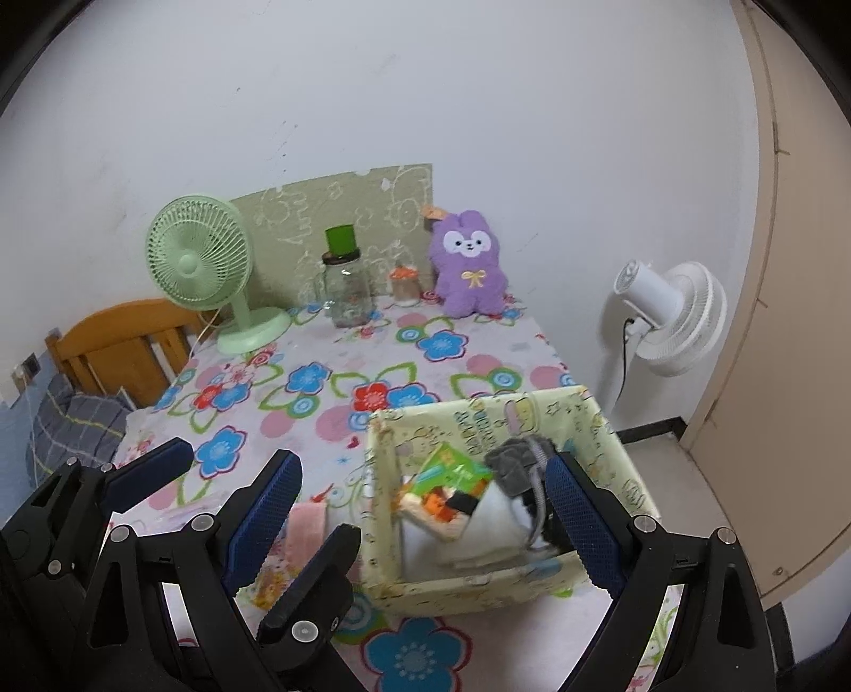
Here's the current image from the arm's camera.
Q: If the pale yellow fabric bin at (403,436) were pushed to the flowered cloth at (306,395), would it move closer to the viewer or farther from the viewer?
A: Farther
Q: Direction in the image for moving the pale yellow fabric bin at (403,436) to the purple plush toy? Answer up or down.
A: Up
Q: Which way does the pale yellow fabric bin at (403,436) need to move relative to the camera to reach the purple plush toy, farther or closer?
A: Farther
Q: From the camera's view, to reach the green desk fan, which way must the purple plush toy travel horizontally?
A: Left
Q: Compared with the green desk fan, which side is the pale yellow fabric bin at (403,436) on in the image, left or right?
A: Right
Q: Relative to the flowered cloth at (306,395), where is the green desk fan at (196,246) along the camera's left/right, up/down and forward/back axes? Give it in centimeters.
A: 18.9 centimeters left, 23.1 centimeters up, 4.9 centimeters back
